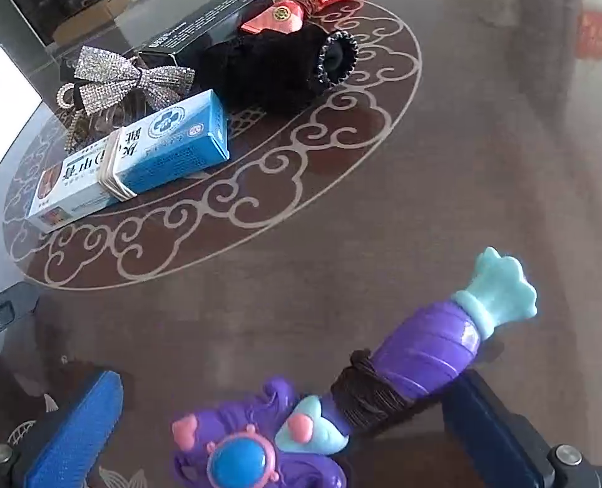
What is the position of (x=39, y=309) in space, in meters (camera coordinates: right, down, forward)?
(-0.152, 0.037, 0.185)

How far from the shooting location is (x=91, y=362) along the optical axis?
6.14 inches

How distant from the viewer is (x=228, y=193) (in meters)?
0.190

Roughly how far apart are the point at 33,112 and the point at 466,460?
0.531m

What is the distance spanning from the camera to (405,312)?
0.134 metres

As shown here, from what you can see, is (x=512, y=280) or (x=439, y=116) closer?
(x=512, y=280)

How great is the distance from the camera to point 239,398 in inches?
5.18

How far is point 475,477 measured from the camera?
0.314ft

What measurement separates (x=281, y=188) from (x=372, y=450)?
12.2 cm

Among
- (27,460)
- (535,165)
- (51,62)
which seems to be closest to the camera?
(27,460)

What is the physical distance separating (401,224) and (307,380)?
7.2cm

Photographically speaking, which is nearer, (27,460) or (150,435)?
(27,460)

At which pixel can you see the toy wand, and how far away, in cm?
[337, 430], 10.0 cm

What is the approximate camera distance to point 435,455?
104mm

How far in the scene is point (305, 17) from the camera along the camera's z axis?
0.895 feet

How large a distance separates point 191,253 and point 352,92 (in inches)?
5.02

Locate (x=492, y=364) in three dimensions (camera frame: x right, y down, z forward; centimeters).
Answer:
(6.5, 4.0, 11.4)

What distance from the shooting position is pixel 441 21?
0.777ft
